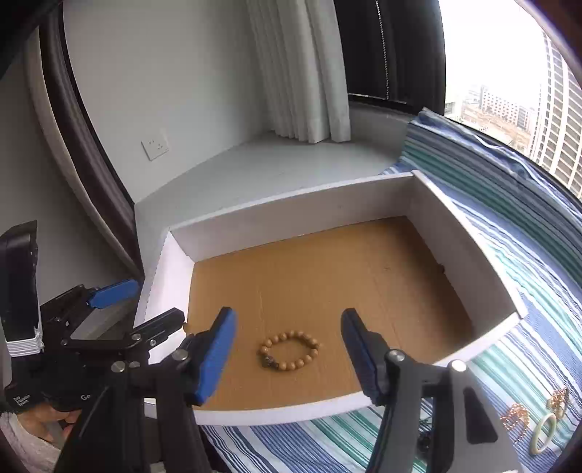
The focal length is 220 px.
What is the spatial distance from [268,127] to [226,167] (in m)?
0.337

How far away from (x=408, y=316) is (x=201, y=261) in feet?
1.268

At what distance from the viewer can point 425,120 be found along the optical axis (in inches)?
18.92

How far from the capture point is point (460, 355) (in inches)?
5.87

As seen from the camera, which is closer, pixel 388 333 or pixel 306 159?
pixel 388 333

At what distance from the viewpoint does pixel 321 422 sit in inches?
8.46

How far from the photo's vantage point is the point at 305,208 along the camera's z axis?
0.379m

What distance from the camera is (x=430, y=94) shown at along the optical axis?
468 mm

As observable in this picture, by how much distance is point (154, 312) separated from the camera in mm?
266

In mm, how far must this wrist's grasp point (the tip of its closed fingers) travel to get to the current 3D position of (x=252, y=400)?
203

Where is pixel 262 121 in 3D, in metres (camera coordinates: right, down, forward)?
(-0.113, -0.566, 0.859)

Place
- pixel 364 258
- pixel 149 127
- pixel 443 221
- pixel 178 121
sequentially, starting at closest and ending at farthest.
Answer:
pixel 443 221, pixel 364 258, pixel 149 127, pixel 178 121

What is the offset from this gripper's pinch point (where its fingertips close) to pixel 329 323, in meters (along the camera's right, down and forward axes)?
(0.058, 0.066, 0.174)

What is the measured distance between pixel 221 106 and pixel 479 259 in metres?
0.928

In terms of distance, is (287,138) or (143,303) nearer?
(143,303)

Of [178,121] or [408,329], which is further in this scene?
[178,121]

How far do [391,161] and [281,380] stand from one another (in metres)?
0.623

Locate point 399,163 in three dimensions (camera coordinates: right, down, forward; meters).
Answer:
(0.315, -0.249, 0.546)

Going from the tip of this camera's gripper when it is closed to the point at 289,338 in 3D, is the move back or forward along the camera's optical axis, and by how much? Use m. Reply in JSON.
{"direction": "forward", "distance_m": 0.167}

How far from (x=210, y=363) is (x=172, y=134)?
0.870m

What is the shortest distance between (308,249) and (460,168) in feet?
1.551

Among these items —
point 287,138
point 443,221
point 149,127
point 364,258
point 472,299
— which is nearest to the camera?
point 472,299

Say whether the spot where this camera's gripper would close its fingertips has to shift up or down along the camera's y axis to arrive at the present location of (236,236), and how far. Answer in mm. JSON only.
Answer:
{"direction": "up", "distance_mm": 62}

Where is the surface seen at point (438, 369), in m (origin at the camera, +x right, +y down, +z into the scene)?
(0.064, 0.051, 0.070)

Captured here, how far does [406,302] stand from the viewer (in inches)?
11.72

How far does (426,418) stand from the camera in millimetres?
181

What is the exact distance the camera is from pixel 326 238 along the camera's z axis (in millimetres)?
411
